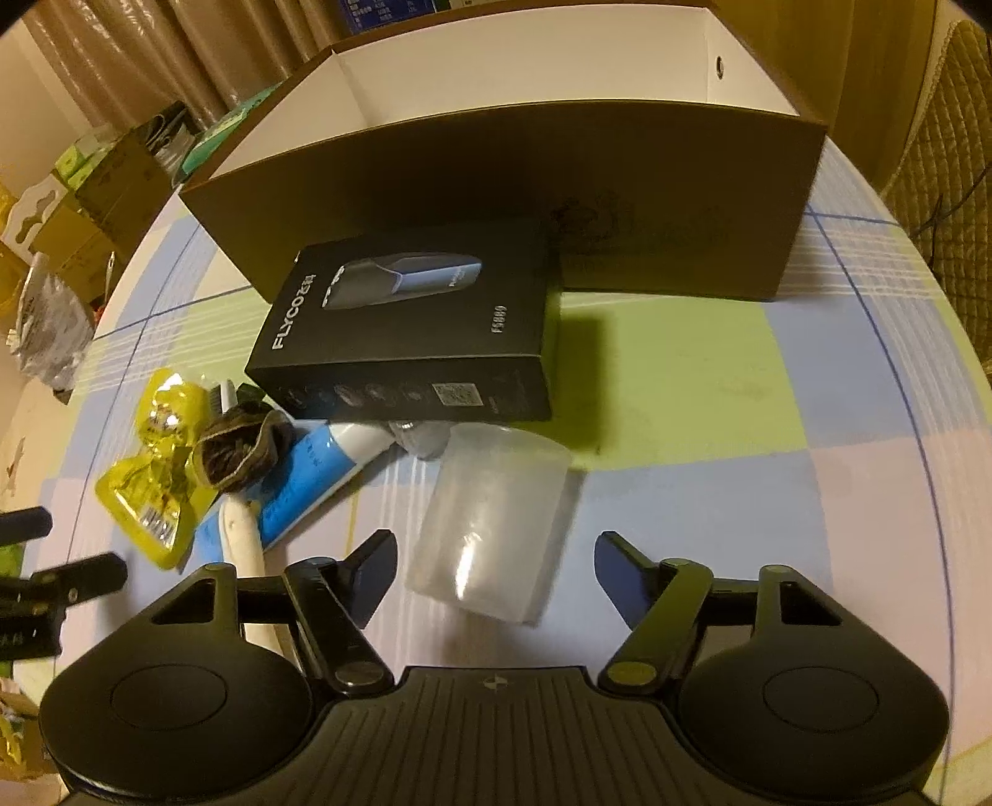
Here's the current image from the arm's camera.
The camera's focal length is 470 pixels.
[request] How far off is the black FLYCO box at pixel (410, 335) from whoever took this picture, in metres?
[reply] 0.168 metres.
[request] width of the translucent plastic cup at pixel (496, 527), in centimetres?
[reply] 6.2 centimetres.
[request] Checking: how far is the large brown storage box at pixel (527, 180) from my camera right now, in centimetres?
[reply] 18.8 centimetres.
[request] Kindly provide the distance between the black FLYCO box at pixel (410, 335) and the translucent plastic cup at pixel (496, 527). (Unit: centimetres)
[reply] 8.6 centimetres.
